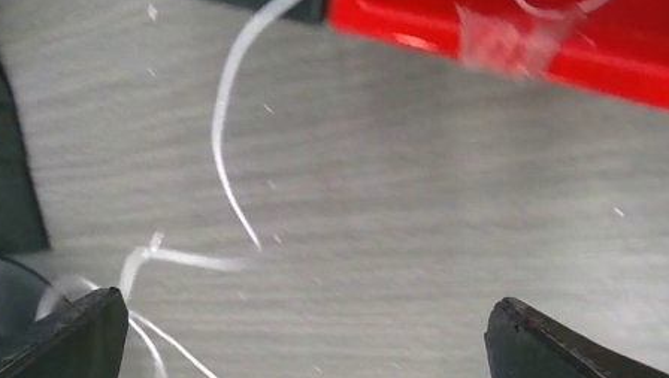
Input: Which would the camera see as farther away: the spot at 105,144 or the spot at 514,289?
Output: the spot at 105,144
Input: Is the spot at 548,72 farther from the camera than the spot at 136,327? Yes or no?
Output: no
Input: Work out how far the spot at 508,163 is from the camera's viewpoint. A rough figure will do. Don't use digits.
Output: twenty-six centimetres
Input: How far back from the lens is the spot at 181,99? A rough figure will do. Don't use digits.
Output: thirty-two centimetres
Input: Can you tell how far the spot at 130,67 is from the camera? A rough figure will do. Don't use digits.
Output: thirty-three centimetres
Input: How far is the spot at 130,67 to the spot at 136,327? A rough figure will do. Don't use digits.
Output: fifteen centimetres
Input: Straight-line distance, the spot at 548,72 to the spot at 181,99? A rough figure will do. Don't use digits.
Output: twenty centimetres
